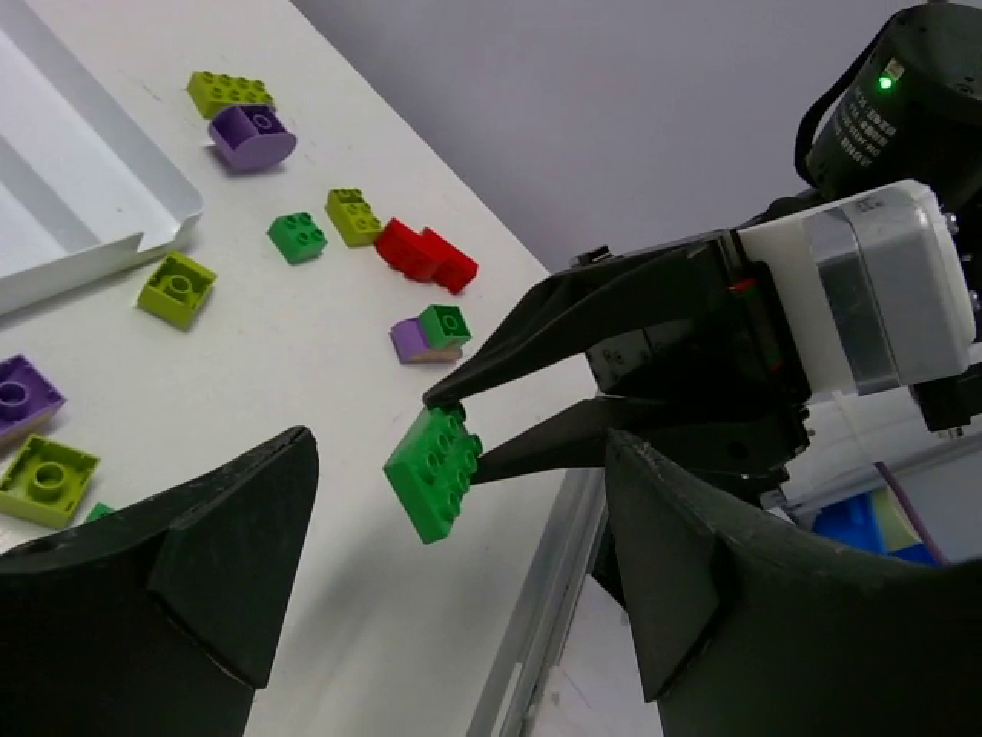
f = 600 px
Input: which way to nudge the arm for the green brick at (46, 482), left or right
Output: Left.
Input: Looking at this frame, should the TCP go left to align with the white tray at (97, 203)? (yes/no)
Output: Yes.
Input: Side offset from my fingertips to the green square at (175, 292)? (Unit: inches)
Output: Left: 7.2 in.
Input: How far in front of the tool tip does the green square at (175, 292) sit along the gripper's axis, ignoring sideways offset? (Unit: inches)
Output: Roughly 7.5 in.
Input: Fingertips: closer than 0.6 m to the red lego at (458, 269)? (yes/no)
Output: Yes.
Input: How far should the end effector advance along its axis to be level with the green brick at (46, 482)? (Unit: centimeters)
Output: Roughly 5.6 cm.
